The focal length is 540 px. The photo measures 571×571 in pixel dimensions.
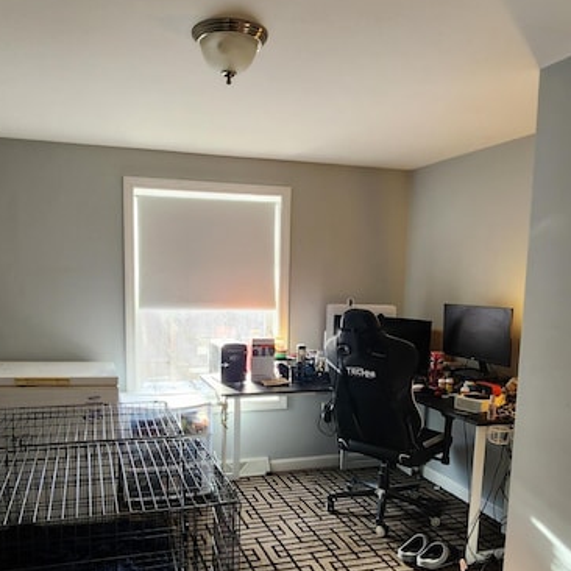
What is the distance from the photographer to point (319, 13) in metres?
1.85

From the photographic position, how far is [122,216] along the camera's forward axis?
3649mm

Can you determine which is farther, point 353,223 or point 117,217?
point 353,223

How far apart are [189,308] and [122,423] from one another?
98 centimetres

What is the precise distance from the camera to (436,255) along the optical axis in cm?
409

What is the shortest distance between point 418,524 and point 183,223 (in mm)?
2498

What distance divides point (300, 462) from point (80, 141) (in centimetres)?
275

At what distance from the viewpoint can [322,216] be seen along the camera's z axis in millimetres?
4190

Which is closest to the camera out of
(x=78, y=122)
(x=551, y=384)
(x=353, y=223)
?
(x=551, y=384)

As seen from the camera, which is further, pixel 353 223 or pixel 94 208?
pixel 353 223

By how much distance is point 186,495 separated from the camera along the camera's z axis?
230 cm

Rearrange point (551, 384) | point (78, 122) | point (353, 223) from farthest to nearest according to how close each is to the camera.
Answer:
1. point (353, 223)
2. point (78, 122)
3. point (551, 384)

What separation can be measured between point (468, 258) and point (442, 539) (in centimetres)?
182

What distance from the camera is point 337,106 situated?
2.82 m

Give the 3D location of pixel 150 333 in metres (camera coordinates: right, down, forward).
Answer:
(-0.96, 0.35, 3.79)

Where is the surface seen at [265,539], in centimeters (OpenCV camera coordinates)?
(-11, 144, 293)

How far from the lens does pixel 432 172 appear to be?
419 centimetres

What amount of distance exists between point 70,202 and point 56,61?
1461 mm

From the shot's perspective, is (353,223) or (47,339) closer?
(47,339)

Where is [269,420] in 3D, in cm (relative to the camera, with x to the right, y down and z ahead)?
(-13, 103, 400)

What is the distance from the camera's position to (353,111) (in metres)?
2.90

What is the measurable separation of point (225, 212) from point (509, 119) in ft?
6.12

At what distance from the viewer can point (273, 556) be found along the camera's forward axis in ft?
9.02
